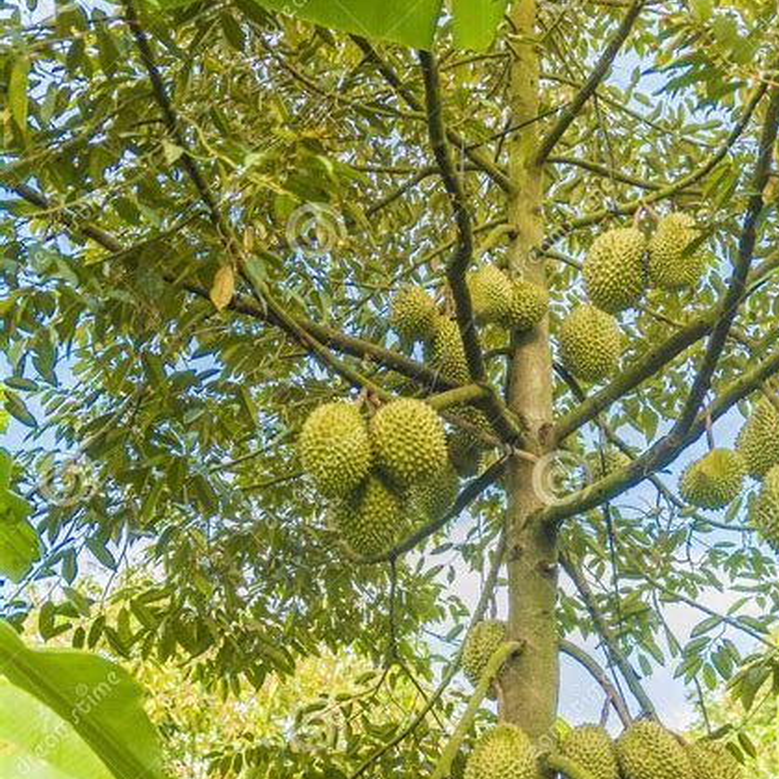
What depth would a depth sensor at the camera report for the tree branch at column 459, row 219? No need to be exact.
4.8 m

